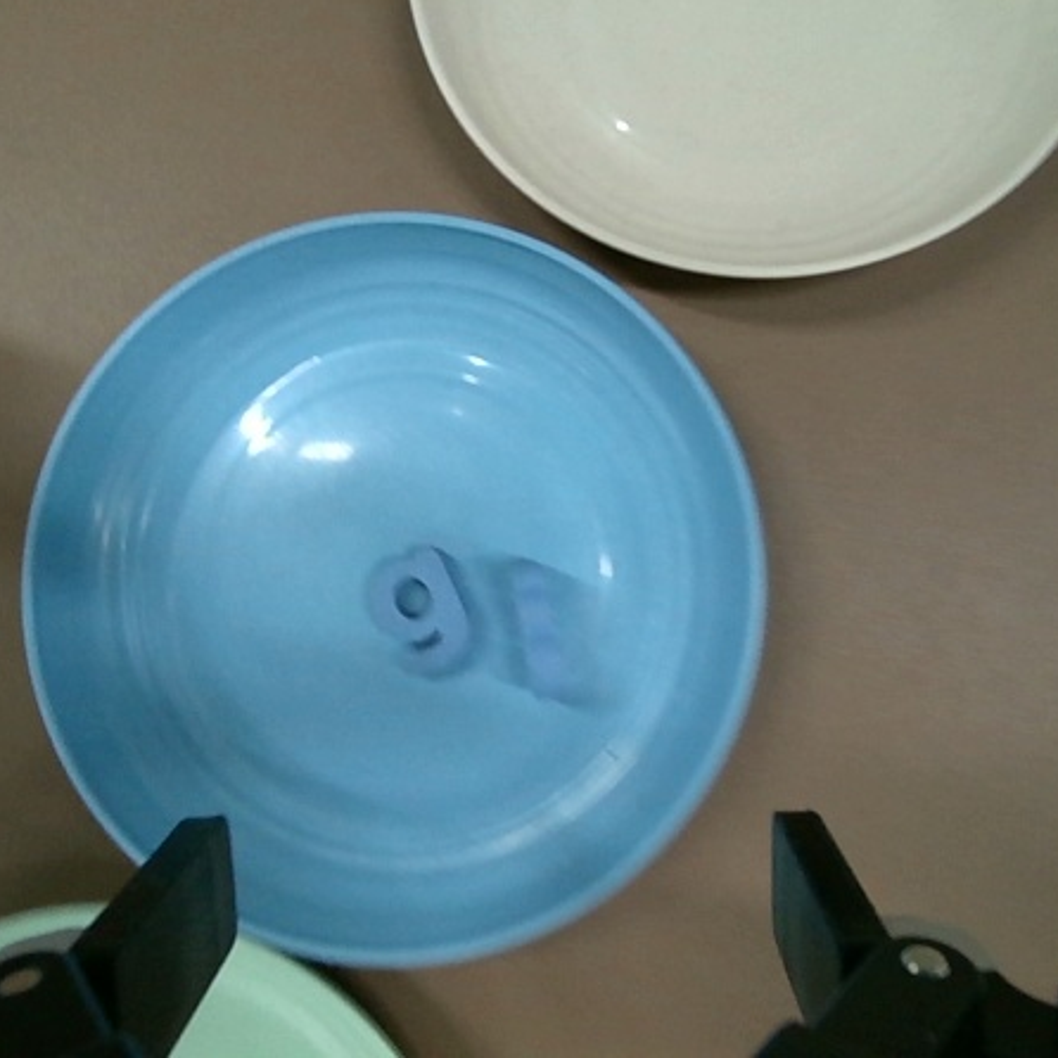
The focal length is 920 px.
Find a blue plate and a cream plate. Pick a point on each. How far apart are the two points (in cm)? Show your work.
Blue plate: at (394, 572), depth ≈ 25.7 cm
Cream plate: at (727, 96), depth ≈ 27.2 cm
Difference across the image ≈ 17.0 cm
Depth difference = 27.2 − 25.7 = 1.5 cm
Distance = √(difference across the image² + depth difference²) = √(17.0² + 1.5²) = 17.1 cm
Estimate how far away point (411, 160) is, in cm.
27.9
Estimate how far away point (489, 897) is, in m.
0.24
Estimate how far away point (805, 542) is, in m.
0.27
